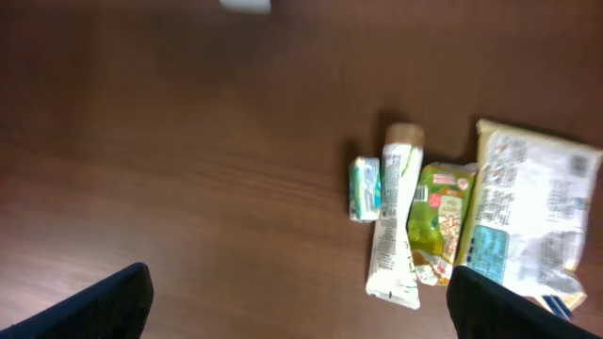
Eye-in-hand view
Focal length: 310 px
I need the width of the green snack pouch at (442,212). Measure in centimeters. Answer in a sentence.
The green snack pouch at (442,212) is roughly 5.8 cm across.
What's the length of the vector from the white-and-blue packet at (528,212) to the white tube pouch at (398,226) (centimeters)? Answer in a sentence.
As the crow flies, the white-and-blue packet at (528,212) to the white tube pouch at (398,226) is 13.9 cm.
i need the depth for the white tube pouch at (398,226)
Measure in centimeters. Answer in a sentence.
From the lens, the white tube pouch at (398,226) is about 35.3 cm away.
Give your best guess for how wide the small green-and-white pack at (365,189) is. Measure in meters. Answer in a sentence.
A gripper closing on the small green-and-white pack at (365,189) needs an opening of about 0.037 m.
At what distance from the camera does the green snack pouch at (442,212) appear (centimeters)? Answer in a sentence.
The depth of the green snack pouch at (442,212) is 34.9 cm.
